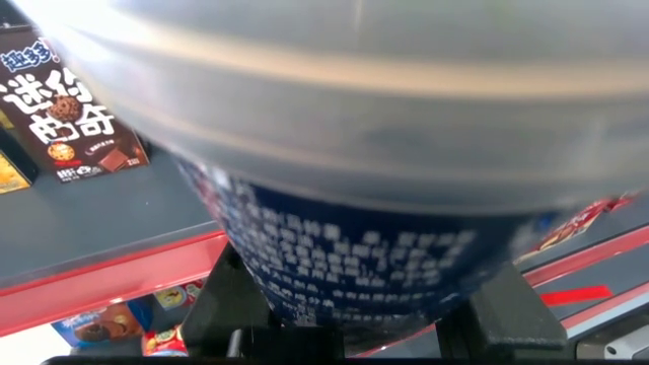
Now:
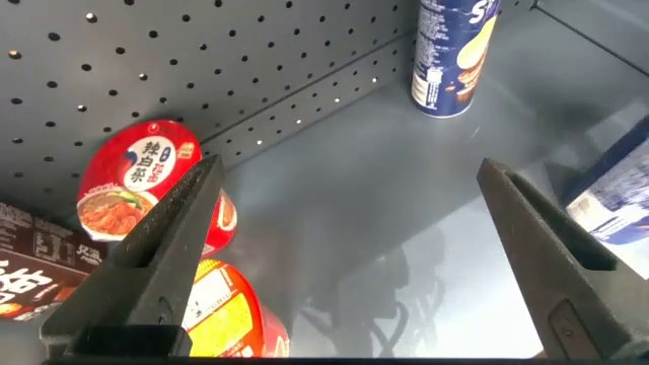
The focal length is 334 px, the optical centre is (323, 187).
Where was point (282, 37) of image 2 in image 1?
out of view
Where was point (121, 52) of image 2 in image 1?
out of view
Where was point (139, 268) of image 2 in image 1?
on the gripper
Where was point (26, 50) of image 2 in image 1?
out of view
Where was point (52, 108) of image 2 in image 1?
out of view
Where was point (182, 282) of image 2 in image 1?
on the gripper
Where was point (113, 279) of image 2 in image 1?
on the gripper
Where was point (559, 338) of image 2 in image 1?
on the gripper
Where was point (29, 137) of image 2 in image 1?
out of view
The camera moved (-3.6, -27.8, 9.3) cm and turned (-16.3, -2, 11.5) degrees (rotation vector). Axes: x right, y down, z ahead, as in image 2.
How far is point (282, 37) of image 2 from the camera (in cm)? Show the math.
Same point in image 1: out of view, so can't triangulate
Estimated depth: about 27.7 cm
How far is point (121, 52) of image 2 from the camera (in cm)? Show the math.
Same point in image 1: out of view, so can't triangulate
Estimated depth: about 22.6 cm
